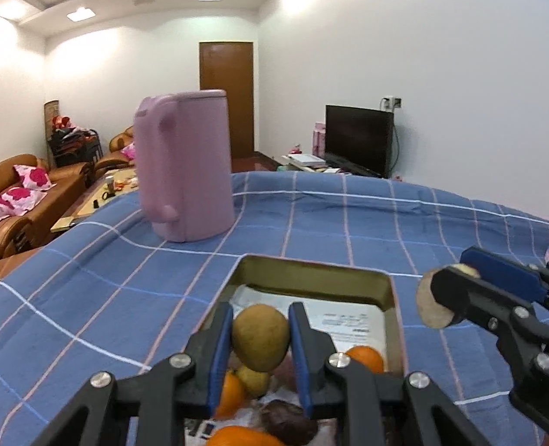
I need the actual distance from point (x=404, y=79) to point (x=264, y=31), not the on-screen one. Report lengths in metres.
3.048 metres
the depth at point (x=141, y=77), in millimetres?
3283 millimetres
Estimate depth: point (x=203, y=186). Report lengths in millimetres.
363 millimetres
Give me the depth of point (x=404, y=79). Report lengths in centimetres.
141.5 centimetres
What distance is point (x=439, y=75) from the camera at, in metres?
1.143 metres
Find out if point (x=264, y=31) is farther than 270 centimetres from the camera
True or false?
true
